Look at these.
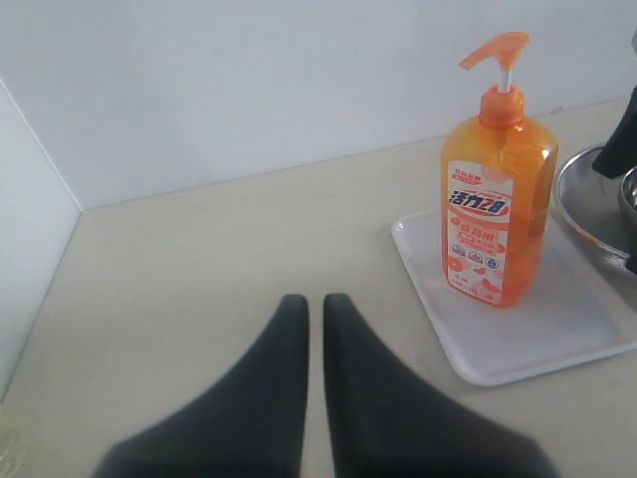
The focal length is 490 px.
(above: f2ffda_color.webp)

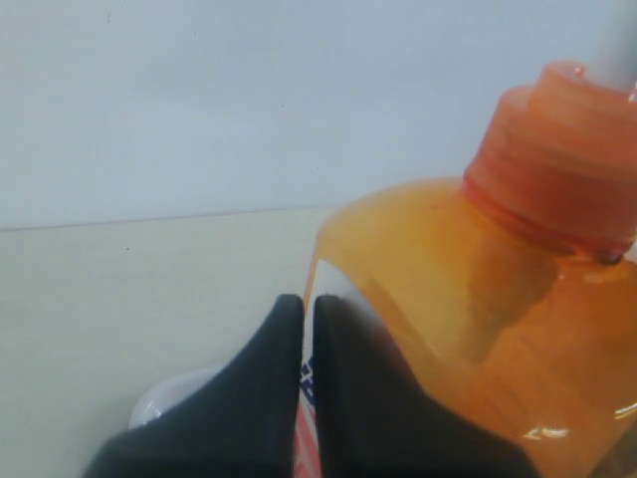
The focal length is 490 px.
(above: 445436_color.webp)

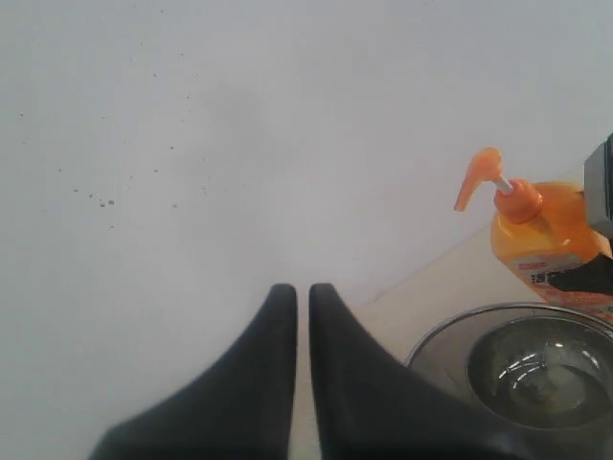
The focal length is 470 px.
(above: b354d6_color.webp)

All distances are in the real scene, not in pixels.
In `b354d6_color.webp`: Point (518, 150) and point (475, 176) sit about 450 millimetres from each other.
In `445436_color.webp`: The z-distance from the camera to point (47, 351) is 316 millimetres.
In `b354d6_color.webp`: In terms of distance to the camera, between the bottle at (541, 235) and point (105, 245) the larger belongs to point (105, 245).
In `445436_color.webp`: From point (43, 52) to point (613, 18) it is 546 millimetres.
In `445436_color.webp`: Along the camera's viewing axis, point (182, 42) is 361 millimetres out.
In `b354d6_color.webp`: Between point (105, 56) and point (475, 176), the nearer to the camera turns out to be point (475, 176).
